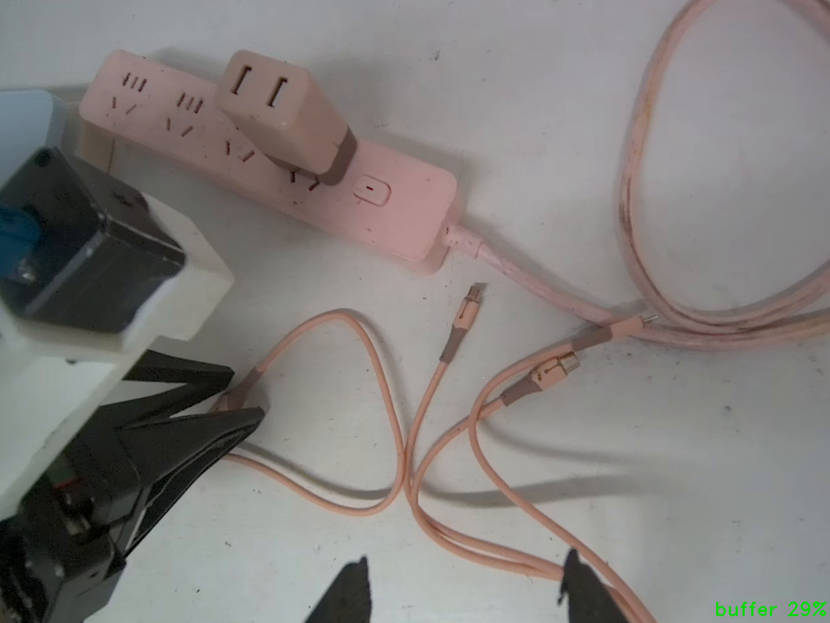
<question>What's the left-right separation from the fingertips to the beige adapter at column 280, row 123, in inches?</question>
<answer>left 3 inches</answer>
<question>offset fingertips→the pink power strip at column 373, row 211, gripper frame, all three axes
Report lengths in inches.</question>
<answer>left 2 inches, up 2 inches, forward 6 inches</answer>
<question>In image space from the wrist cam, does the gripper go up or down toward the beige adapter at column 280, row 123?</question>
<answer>up</answer>
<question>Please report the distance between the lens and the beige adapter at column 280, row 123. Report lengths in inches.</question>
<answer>approx. 7 inches</answer>
